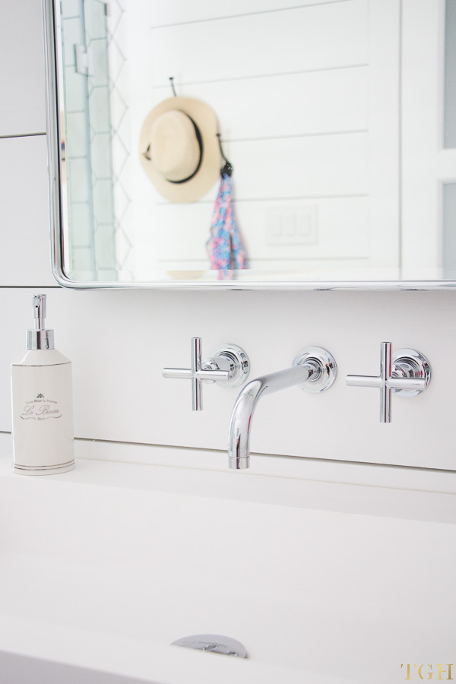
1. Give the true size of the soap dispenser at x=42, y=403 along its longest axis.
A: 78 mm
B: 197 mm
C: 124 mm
B
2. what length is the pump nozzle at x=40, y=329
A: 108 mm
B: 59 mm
B
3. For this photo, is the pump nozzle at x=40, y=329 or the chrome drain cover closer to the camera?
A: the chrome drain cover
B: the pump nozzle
A
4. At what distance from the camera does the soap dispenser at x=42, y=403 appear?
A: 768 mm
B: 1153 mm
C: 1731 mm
B
